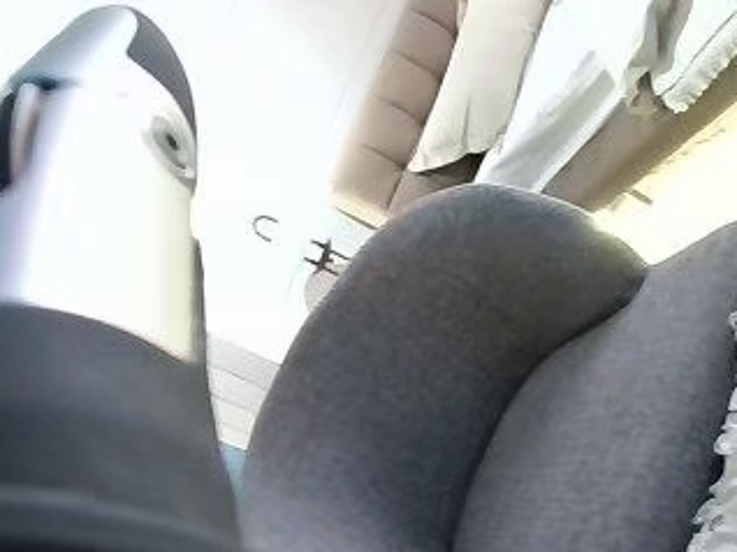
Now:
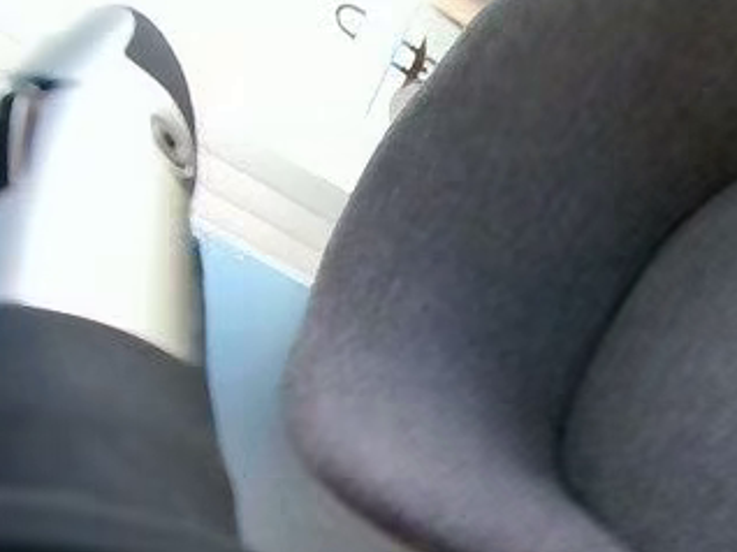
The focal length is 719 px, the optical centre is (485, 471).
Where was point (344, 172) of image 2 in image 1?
[268, 347]
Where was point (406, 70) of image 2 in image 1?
[316, 262]
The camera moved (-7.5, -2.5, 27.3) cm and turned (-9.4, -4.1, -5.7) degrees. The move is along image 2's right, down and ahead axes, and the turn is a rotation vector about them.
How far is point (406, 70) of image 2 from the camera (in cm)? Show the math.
Same point in image 1: (316, 262)
Lens distortion: too large to triangulate
Depth ≈ 188.4 cm
